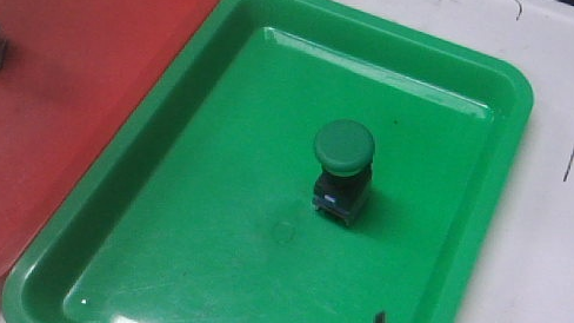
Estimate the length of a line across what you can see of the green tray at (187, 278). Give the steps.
True size: about 25.7 cm
Edge pixels: (117, 134), (460, 296)
Size in pixels = sqrt((460 - 117)^2 + (296 - 134)^2) = 379 px
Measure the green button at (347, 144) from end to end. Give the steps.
True size: about 3.6 cm
Edge pixels: (321, 162), (368, 131)
Size in pixels = sqrt((368 - 321)^2 + (162 - 131)^2) = 56 px
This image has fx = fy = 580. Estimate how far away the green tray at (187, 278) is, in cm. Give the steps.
Depth = focal length * true size / size in pixels = 580 * 25.7 / 379 = 39.3 cm
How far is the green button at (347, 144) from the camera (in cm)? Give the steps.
Depth = focal length * true size / size in pixels = 580 * 3.6 / 56 = 37.3 cm
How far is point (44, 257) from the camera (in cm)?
35.8
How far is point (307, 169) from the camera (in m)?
0.43
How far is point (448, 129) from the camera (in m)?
0.45
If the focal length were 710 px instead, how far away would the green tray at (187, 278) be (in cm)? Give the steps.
Depth = focal length * true size / size in pixels = 710 * 25.7 / 379 = 48.1 cm
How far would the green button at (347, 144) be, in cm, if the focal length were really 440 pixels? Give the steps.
Depth = focal length * true size / size in pixels = 440 * 3.6 / 56 = 28.3 cm
